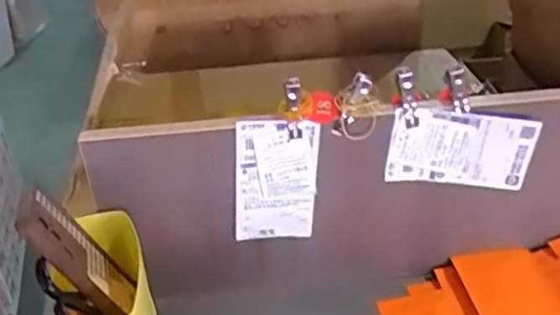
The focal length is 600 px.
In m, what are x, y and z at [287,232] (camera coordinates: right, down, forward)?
(0.007, 0.075, 0.598)

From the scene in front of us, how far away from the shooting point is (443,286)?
0.61 meters

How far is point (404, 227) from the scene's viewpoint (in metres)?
0.60

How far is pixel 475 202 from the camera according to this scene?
23.48 inches

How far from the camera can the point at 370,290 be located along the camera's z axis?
618 mm

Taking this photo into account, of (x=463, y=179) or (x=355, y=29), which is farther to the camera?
(x=355, y=29)

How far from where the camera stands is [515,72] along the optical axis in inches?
34.40

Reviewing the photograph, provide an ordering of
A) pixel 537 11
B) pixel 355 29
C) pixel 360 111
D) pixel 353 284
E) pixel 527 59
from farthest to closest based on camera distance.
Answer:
pixel 355 29 > pixel 527 59 > pixel 537 11 > pixel 353 284 > pixel 360 111

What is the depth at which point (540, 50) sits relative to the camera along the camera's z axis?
800 millimetres

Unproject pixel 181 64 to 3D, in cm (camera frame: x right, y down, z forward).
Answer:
(-16.7, -15.9, 101.5)

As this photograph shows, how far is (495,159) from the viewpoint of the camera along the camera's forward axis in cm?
55.7

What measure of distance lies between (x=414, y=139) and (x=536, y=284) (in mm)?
187

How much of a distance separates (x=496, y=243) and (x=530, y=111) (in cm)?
15.3

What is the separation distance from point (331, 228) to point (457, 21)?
5.233 feet

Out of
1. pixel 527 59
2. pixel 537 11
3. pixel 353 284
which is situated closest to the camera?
pixel 353 284

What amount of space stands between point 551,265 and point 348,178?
22.4cm

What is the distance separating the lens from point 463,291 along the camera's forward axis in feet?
1.97

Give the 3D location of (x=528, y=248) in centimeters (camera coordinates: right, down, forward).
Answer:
(26.0, 9.5, 62.7)

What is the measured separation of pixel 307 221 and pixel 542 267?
239 millimetres

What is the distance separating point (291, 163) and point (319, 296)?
0.16m

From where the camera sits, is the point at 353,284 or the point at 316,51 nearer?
the point at 353,284

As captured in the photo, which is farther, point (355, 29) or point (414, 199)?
point (355, 29)

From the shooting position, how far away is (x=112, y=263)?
0.58 metres
